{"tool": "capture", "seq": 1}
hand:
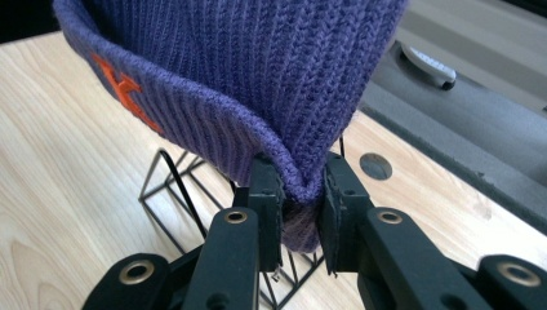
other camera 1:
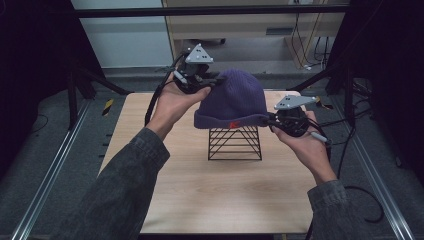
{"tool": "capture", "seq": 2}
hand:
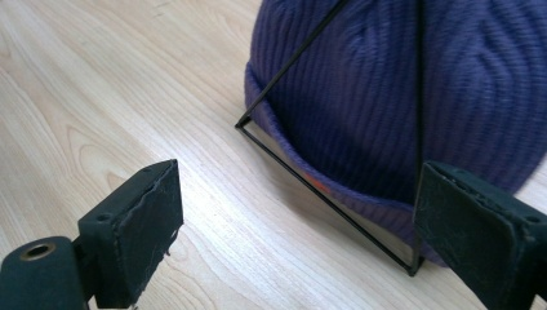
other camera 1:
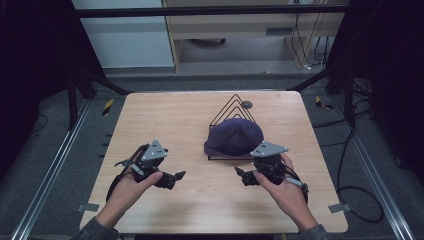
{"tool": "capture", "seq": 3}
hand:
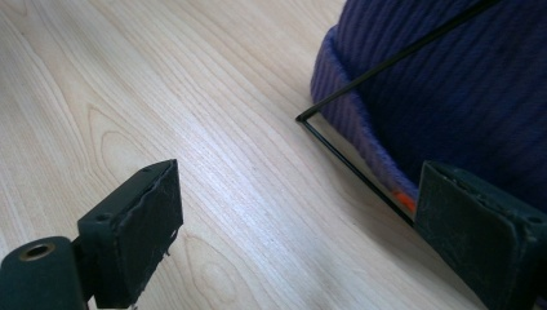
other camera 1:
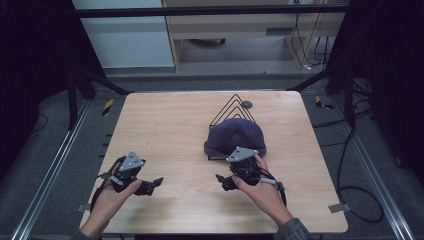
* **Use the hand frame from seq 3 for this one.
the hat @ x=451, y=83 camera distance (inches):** 4.7
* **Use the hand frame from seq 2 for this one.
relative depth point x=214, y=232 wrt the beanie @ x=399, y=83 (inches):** 3.0
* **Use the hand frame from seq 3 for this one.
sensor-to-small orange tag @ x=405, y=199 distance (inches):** 5.7
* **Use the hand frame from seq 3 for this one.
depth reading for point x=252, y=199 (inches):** 7.0
